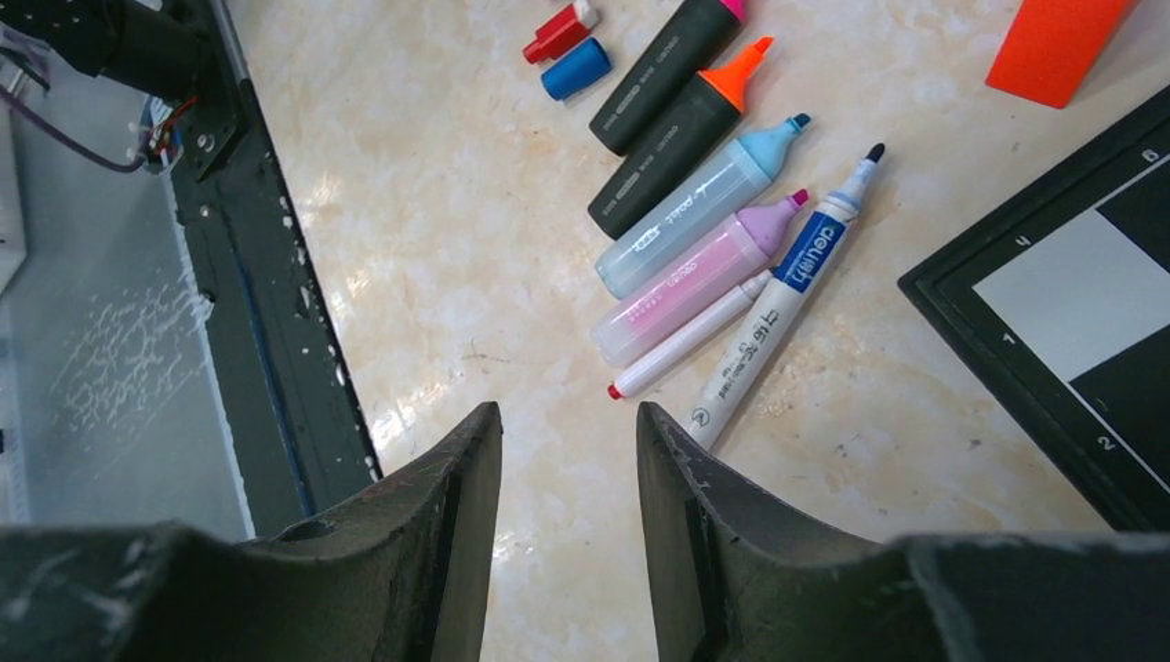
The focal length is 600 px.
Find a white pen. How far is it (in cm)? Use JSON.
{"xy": [639, 375], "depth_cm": 24.9}
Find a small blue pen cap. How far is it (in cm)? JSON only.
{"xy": [582, 65], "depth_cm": 27.6}
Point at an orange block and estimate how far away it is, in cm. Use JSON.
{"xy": [1061, 31], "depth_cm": 17.8}
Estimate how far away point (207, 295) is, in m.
0.438
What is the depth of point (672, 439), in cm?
11.5
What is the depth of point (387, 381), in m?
0.343
